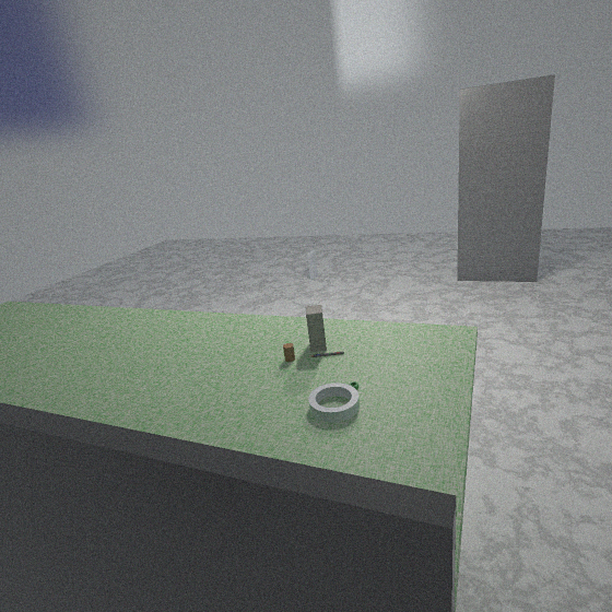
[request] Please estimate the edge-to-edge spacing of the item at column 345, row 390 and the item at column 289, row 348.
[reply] 18 centimetres
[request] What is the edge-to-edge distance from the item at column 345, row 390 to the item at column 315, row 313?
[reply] 20 centimetres
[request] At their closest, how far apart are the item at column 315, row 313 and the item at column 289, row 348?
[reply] 5 centimetres
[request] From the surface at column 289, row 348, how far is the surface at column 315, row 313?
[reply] 11 centimetres
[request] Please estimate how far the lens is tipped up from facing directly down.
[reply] 68 deg
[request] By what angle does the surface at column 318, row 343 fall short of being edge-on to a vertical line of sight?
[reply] 0 deg
